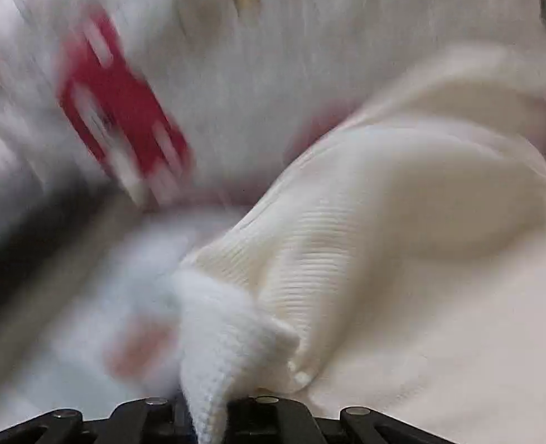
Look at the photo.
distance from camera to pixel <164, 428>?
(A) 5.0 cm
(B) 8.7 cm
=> B
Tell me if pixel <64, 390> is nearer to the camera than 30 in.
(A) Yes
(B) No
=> A
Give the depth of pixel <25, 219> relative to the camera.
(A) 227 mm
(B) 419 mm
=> B
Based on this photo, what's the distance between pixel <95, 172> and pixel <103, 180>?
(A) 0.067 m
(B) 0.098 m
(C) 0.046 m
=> B
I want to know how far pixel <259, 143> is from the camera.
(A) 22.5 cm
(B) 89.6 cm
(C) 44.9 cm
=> C
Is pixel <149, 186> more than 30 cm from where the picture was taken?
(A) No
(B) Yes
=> B
